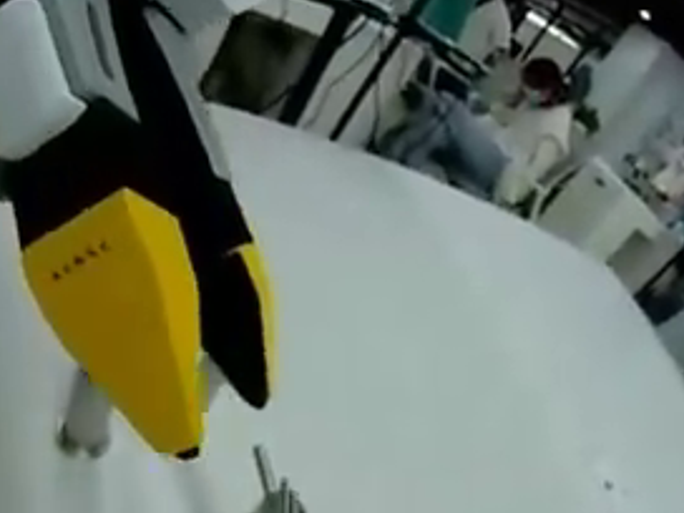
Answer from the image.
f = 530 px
(1) Depth to the spot at pixel (257, 486), please. Answer in a sentence.
Solution: The spot at pixel (257, 486) sits 24.4 cm from the camera.
(2) Is the distance from the camera to the spot at pixel (509, 360) greater than the distance to the spot at pixel (111, 217)?
Solution: Yes
(3) need distance the spot at pixel (441, 358) to the spot at pixel (569, 489)
Reply in plain English.
Solution: Straight-line distance, the spot at pixel (441, 358) to the spot at pixel (569, 489): 15.7 cm.
(4) How far would I have to move to get from the spot at pixel (111, 217) to the spot at pixel (257, 486) in a straight line? Answer in a sentence.
Solution: Taking depth into account, the spot at pixel (111, 217) and the spot at pixel (257, 486) are 20.0 cm apart.
(5) Give me the depth of the spot at pixel (466, 144). Answer in a sentence.
Solution: From where the picture was taken, the spot at pixel (466, 144) is about 218.5 cm away.
(6) Let me know the depth of the spot at pixel (569, 489). Answer in a sentence.
Solution: From the viewpoint of this photo, the spot at pixel (569, 489) is 38.8 cm away.
